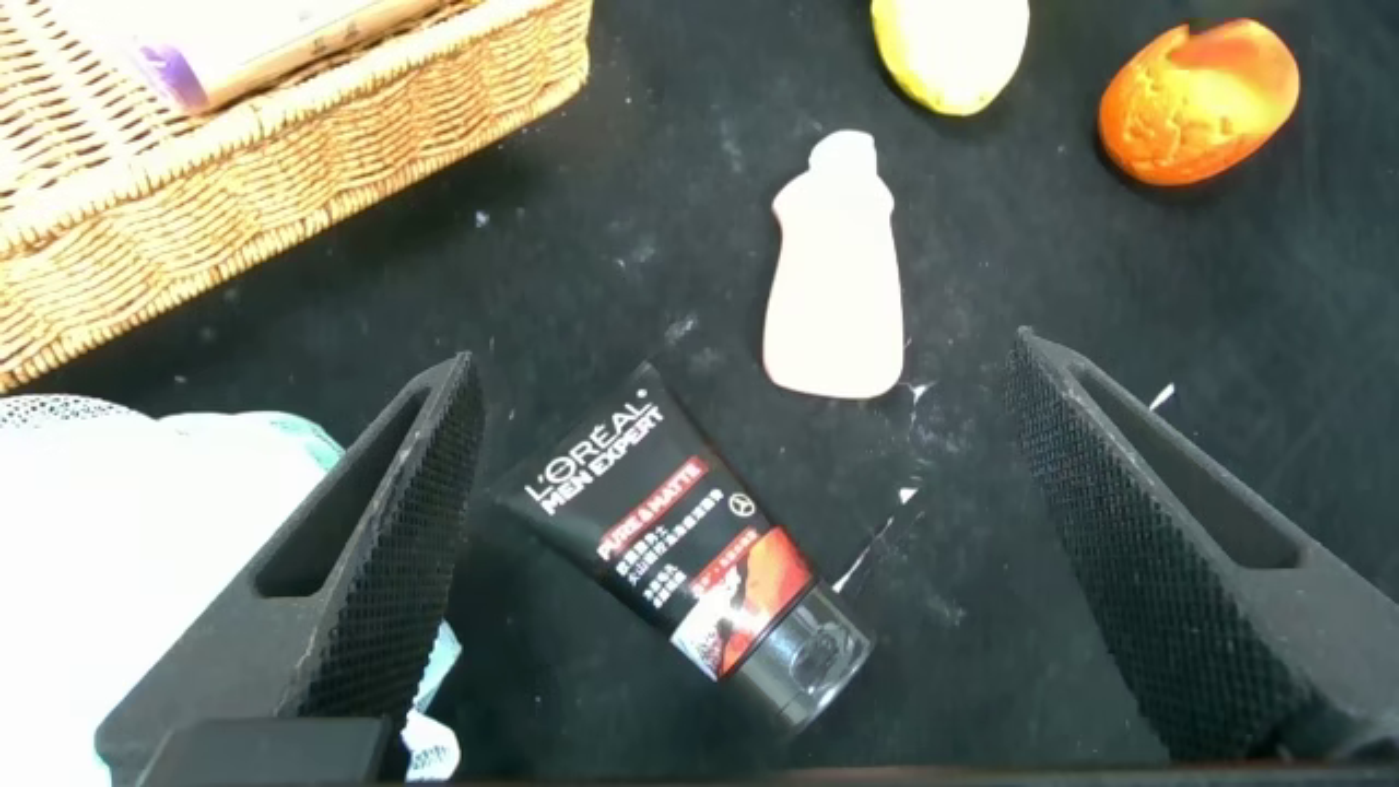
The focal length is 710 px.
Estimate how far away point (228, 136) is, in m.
0.194
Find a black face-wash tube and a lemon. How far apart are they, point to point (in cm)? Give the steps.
Black face-wash tube: pixel (635, 499), depth ~ 23.6 cm
Lemon: pixel (949, 40), depth ~ 31.1 cm
Offset across the image ~ 23.4 cm
Depth offset = 31.1 - 23.6 = 7.5 cm
Straight-line distance = sqrt(offset across the image**2 + depth offset**2) = sqrt(23.4**2 + 7.5**2) = 24.6 cm
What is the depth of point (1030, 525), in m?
0.292
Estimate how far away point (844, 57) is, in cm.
34.6
